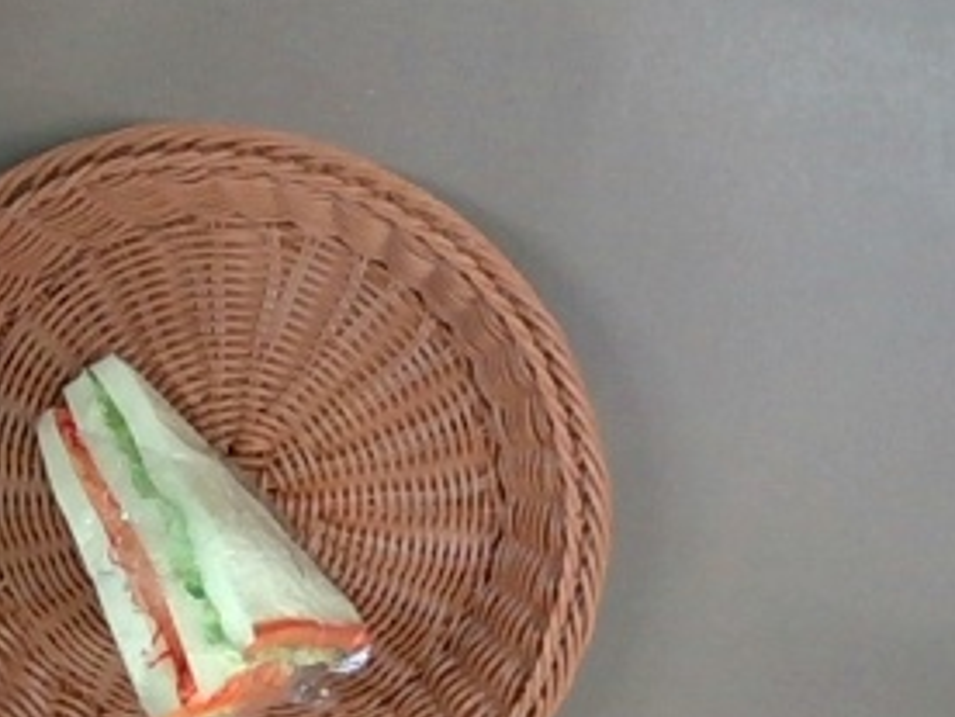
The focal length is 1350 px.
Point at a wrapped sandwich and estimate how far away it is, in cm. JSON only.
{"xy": [188, 594], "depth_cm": 45.9}
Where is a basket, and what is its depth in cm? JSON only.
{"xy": [444, 316], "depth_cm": 51.8}
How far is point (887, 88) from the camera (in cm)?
51.6
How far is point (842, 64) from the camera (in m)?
0.515
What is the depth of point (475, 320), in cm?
50.9
